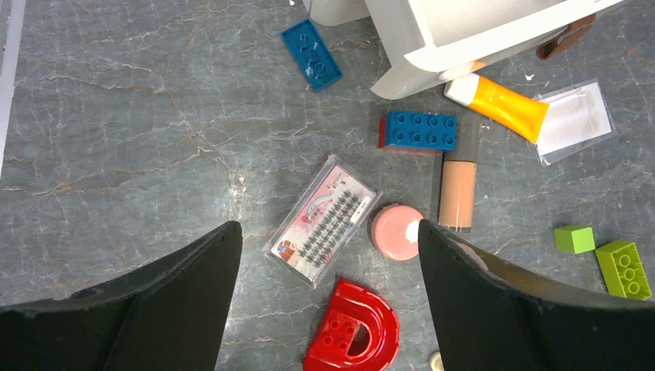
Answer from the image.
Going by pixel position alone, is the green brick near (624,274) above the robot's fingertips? No.
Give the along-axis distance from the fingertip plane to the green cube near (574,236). 9.8 cm or so.
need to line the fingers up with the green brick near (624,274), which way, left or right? Pretty sure it's right.
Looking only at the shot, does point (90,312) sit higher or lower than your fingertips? In the shot, point (90,312) appears lower than the fingertips.
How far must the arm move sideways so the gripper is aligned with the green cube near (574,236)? Close to 25.6 cm right.
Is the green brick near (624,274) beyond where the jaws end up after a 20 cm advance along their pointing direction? no
